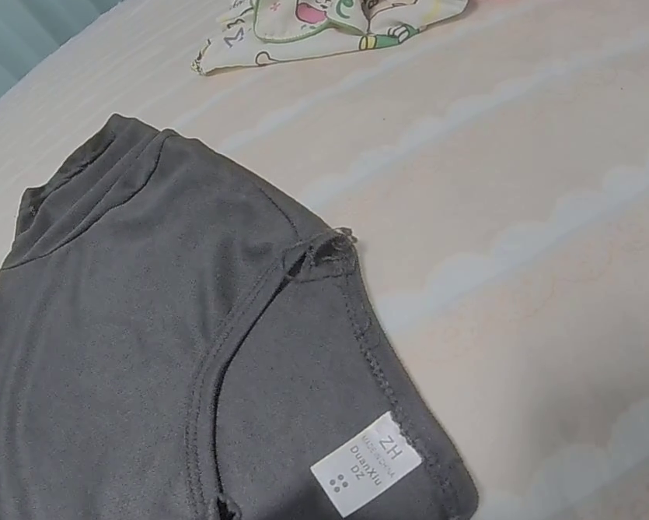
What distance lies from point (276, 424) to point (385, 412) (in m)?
0.04

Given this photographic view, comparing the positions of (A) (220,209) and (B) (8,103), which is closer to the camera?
(A) (220,209)

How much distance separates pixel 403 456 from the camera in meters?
0.12

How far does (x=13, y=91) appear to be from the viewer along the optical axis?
84.9 centimetres

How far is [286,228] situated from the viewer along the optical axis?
0.18 m

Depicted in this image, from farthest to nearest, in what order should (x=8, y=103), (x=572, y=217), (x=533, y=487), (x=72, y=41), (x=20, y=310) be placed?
(x=72, y=41)
(x=8, y=103)
(x=20, y=310)
(x=572, y=217)
(x=533, y=487)

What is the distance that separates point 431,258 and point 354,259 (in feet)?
0.10

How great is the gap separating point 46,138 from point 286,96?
0.36 m

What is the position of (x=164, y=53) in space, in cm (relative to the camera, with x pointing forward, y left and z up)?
(43.3, 17.3, 25.0)

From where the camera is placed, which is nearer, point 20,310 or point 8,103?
point 20,310

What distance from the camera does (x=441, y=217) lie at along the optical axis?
0.17 m

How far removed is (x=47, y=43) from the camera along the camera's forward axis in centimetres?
112.4

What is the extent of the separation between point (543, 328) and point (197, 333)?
0.13m

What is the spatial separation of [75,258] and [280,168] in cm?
14.1

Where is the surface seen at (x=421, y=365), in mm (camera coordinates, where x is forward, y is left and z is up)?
(137, -34, -35)

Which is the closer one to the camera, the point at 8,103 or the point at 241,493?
the point at 241,493

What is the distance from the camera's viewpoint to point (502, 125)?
195 millimetres

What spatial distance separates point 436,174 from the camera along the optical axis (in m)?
0.19

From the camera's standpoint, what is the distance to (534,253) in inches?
5.96

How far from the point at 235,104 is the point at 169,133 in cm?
6.1

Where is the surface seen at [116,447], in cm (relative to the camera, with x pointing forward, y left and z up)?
(14.2, 8.5, -7.9)

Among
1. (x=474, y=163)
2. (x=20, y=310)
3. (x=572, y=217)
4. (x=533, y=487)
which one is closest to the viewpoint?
(x=533, y=487)

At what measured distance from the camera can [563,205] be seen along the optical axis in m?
0.16
